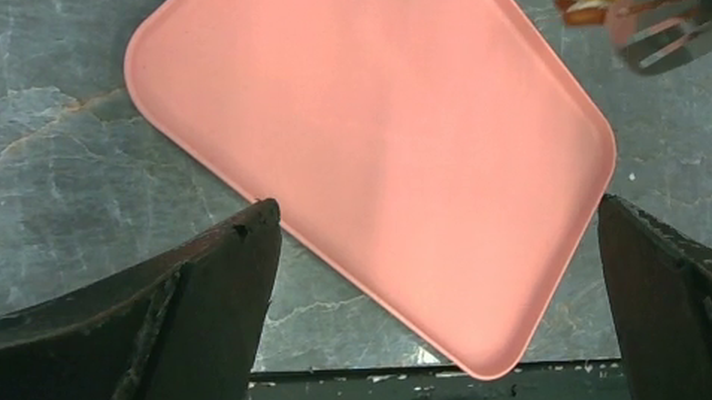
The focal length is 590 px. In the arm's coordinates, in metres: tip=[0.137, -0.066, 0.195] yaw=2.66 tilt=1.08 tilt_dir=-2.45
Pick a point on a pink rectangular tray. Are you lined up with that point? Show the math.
Pink rectangular tray: at (348, 67)
Where the gripper would land if it went straight down: (226, 205)
Offset right in the image ≈ 0.068 m
Offset up in the image ≈ 0.081 m
Image right, in the arm's axes = (cos(yaw), sin(yaw)) = (cos(2.66), sin(2.66)) = (-0.886, 0.463)
Image up, in the arm's axes = (-sin(yaw), cos(yaw)) = (-0.463, -0.886)
Move = offset right * image right + offset up * image up = 0.068 * (-0.886, 0.463) + 0.081 * (-0.463, -0.886) = (-0.098, -0.040) m
New position = tip + move = (0.137, -0.066) + (-0.098, -0.040) = (0.039, -0.106) m
Distance to move = sqrt((-0.098)^2 + (-0.040)^2) = 0.106 m
Lined up (within 0.02 m)? 0.106 >= 0.02, so no
